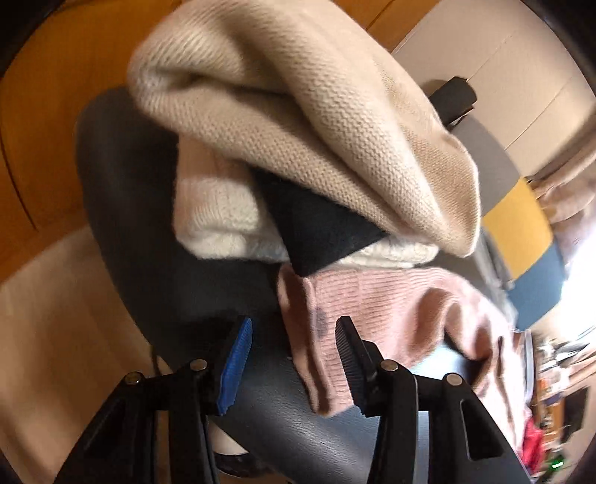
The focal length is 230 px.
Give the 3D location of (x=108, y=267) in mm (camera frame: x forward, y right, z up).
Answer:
(115, -123, -6)

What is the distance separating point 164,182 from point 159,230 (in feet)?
0.147

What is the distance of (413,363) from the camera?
6.84 inches

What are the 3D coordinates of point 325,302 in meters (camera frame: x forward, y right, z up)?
(0.150, 0.021, -0.030)

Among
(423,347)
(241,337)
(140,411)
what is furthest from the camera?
(423,347)

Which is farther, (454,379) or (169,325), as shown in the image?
(169,325)

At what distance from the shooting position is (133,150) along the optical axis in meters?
0.154

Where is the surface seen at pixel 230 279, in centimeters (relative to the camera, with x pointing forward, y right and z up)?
(14.5, -4.1, -1.4)

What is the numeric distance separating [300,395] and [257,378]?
0.032 m

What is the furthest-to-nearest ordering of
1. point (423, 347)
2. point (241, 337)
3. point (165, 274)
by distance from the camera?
point (423, 347) → point (165, 274) → point (241, 337)

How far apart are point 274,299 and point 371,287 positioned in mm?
76

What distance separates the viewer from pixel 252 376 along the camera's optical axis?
0.409 feet

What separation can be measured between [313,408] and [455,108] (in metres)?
1.205

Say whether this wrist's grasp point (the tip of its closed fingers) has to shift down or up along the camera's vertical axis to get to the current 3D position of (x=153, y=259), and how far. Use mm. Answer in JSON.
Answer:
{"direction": "up", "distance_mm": 34}

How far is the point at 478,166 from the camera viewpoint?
2.258 ft

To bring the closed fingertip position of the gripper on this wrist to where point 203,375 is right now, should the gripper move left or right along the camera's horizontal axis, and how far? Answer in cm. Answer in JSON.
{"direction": "left", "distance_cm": 3.2}

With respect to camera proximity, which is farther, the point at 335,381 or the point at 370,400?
the point at 335,381

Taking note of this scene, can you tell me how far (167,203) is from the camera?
0.148 meters

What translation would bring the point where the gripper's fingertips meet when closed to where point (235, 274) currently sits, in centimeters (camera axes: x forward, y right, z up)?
(1.7, -3.8, 2.3)

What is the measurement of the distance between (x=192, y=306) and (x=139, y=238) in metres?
0.061

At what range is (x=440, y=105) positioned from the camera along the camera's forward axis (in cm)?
71.4

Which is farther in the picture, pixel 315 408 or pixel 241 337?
pixel 315 408

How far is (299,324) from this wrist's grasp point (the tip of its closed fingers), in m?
0.015

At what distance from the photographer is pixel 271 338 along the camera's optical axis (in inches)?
5.50

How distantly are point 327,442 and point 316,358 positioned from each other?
0.070 metres

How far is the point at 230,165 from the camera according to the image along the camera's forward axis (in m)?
0.101

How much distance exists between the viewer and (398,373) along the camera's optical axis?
2.72 inches
